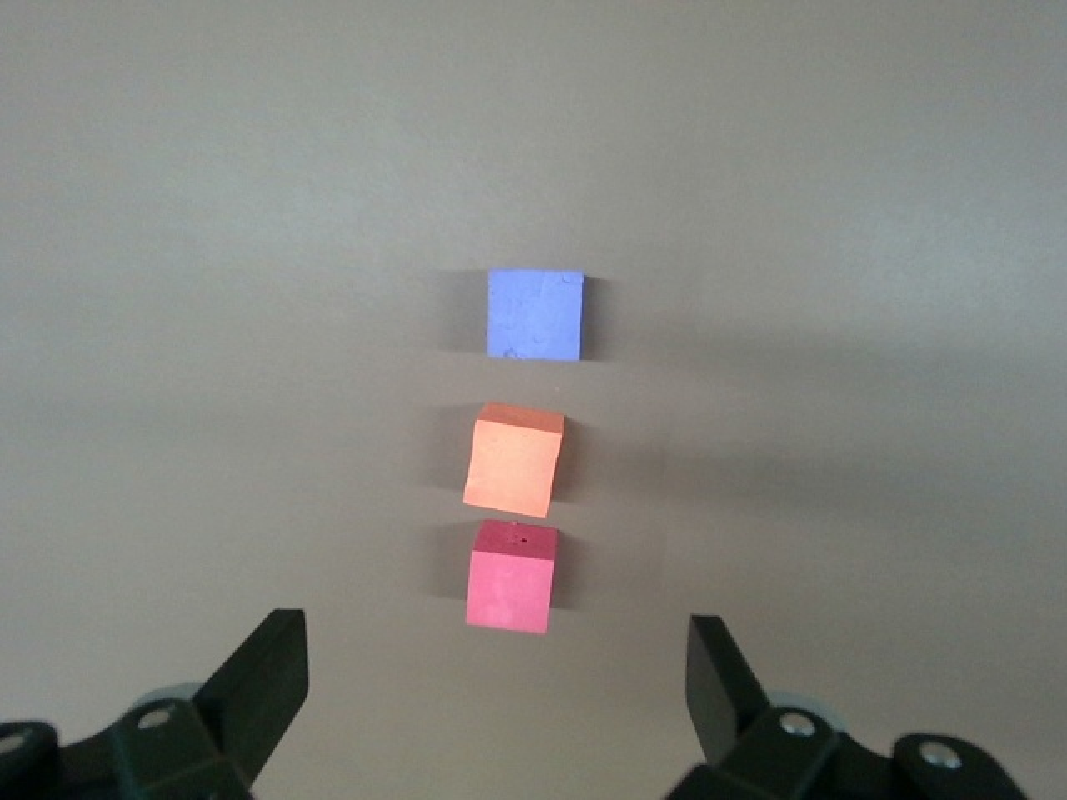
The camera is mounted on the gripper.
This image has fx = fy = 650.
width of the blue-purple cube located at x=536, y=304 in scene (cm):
6.1
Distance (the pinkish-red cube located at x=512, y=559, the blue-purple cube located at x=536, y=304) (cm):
18.2
